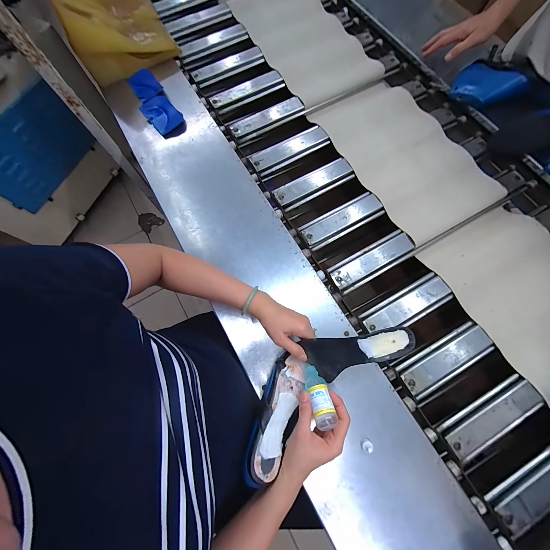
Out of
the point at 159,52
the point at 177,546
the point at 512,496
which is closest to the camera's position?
the point at 177,546

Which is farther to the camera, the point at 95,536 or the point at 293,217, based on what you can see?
the point at 293,217

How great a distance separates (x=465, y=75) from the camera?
68.7cm

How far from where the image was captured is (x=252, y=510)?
34.1cm

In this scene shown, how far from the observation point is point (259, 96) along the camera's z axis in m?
0.79

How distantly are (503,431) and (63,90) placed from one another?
1.17 m

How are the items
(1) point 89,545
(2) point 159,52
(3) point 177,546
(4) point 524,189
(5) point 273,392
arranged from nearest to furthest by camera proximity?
(1) point 89,545, (3) point 177,546, (5) point 273,392, (4) point 524,189, (2) point 159,52

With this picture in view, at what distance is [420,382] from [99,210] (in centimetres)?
182.0

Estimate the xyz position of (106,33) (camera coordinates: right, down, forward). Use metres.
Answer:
(-0.455, -0.651, 0.647)

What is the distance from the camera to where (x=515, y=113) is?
26.56 inches

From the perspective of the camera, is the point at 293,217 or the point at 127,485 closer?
the point at 127,485

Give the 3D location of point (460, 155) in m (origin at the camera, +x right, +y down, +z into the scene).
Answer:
(0.507, -0.328, 0.657)

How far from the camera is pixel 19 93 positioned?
90.0 cm

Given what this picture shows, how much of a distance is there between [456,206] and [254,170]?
54.8 centimetres

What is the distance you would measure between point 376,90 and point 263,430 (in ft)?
3.29

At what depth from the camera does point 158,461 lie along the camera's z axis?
0.24m

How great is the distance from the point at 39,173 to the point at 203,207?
1081 mm

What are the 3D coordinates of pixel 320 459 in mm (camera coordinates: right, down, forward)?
(66, 266, 346)

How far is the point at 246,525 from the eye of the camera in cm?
33.3

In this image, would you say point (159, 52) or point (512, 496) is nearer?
point (512, 496)

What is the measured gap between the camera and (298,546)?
1.07 m

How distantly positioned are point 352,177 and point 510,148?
434 mm

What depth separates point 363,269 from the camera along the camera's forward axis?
0.58 metres
